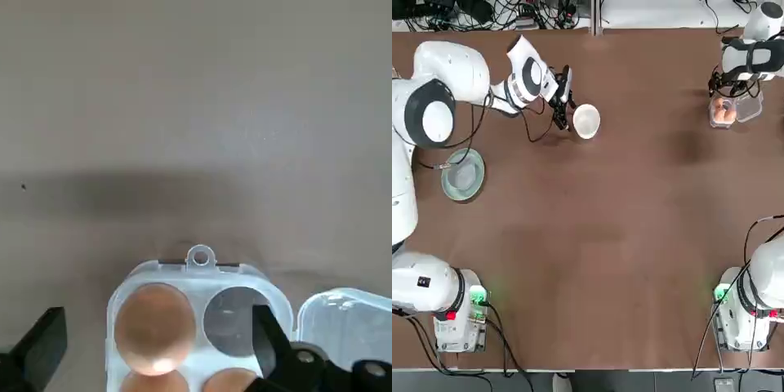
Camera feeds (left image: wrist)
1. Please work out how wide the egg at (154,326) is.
Approx. 42 millimetres
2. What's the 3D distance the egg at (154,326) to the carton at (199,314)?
Approx. 32 millimetres
